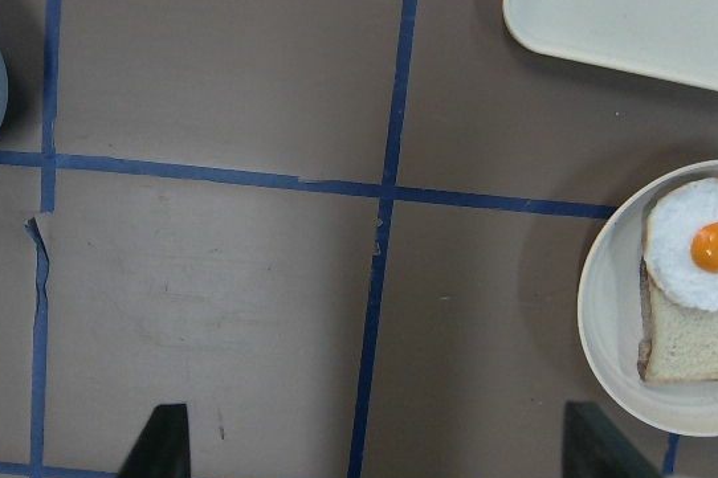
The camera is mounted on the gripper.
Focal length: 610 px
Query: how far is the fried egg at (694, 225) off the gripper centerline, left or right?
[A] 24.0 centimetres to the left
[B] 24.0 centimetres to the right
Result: B
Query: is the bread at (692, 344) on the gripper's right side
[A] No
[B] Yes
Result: B
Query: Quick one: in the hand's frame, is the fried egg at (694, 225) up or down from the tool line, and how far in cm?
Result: 1.2 centimetres up.
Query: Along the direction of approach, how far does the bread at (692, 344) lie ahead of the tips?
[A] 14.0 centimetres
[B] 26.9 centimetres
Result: B
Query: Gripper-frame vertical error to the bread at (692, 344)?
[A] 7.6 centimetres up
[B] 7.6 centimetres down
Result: B
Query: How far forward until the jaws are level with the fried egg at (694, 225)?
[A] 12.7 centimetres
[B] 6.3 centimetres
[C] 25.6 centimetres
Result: C
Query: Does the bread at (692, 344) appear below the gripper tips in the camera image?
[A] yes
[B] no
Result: B
